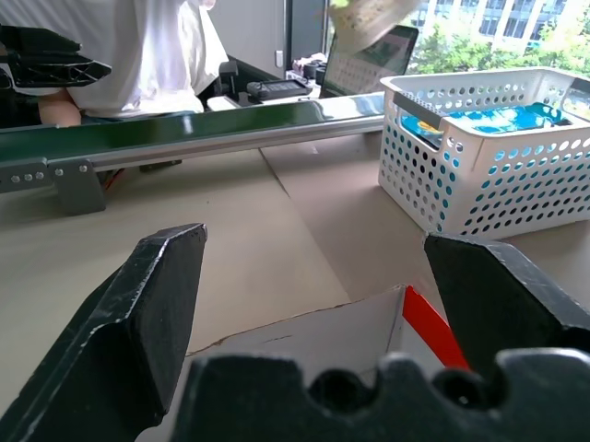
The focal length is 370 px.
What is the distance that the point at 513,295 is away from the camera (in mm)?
66

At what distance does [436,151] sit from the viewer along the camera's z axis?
34.1 centimetres

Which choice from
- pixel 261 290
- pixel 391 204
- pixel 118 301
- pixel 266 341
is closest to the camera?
pixel 118 301

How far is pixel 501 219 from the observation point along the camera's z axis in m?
0.361

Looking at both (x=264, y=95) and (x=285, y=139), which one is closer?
(x=285, y=139)

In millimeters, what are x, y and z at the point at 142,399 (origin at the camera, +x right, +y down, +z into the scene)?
(-27, 32, 65)

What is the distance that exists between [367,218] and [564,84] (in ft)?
0.955

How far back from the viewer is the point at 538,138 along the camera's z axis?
0.303 meters

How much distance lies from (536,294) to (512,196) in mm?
329

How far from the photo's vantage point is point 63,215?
0.409 meters

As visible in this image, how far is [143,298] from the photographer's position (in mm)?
62

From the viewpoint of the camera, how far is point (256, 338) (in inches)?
7.46

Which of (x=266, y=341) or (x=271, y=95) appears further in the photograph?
(x=271, y=95)

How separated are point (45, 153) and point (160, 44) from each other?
2.010 feet

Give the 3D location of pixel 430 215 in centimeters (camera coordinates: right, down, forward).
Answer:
(13.9, -0.9, 36.7)

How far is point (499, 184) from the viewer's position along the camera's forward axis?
1.067 feet

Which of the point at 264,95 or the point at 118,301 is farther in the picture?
the point at 264,95

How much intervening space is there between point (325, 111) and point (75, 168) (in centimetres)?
31.5

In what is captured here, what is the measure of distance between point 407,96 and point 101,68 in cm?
33.6

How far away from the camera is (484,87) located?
44.0 cm

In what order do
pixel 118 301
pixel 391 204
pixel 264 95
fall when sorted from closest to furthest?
pixel 118 301
pixel 391 204
pixel 264 95

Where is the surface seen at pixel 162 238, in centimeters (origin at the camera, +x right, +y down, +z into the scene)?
(-2.8, 0.3, 7.9)

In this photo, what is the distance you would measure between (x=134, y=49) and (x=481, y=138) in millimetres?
822
